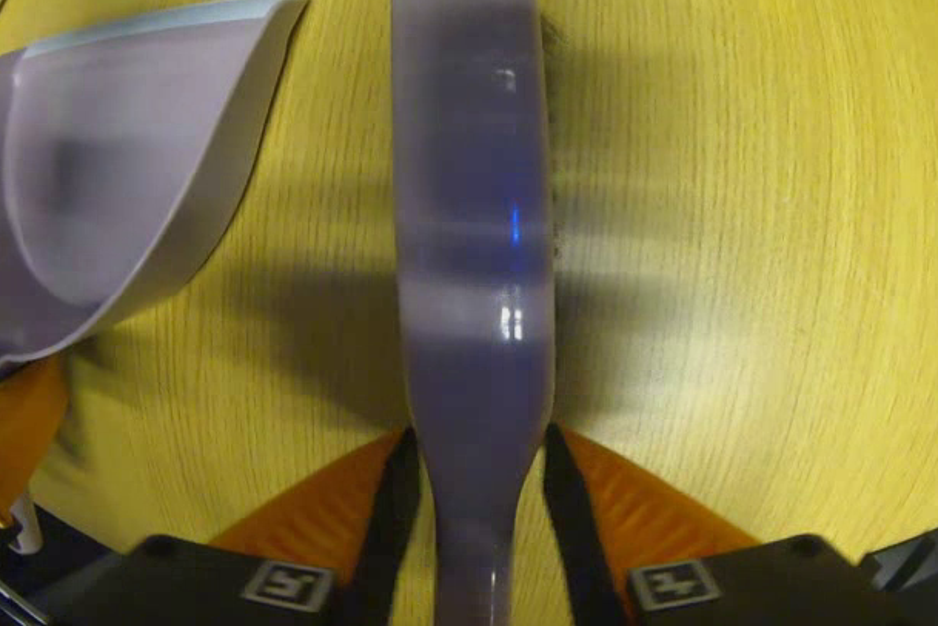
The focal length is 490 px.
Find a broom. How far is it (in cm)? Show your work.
Location: (472, 204)
Opposite edges: (402, 349), (553, 343)
Span in pixels = sqrt((553 - 402)**2 + (349 - 343)**2) = 151 px
True span ~ 3.5 cm
Depth = focal length * true span / span in pixels = 490 * 3.5 / 151 = 11.4 cm
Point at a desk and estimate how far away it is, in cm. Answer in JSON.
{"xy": [790, 142], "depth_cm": 11.9}
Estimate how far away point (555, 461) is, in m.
0.111
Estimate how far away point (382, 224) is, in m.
0.139
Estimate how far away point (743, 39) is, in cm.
11.8
